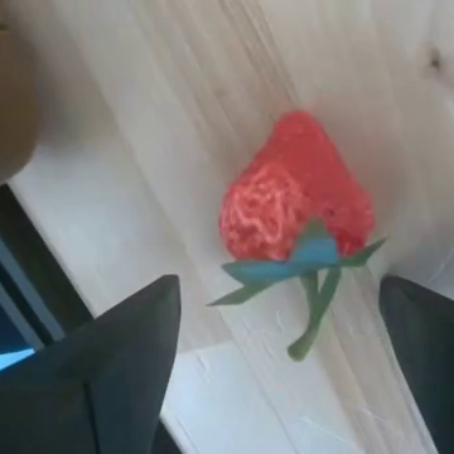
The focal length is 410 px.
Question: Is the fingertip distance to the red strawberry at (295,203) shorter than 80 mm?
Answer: Yes

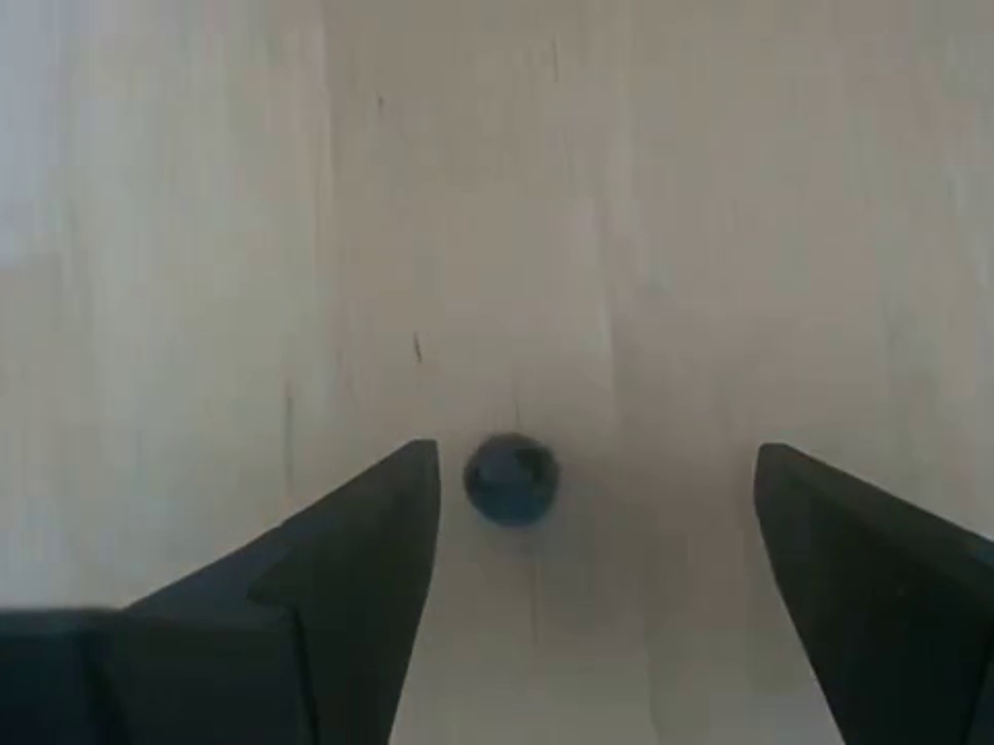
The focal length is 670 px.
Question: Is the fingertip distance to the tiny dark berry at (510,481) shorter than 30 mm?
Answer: Yes

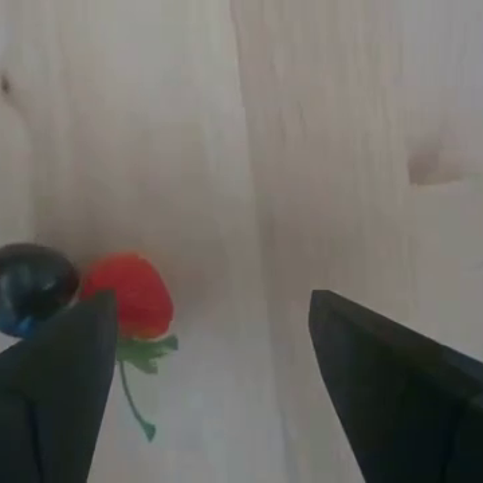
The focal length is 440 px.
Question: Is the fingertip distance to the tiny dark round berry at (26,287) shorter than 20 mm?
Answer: No

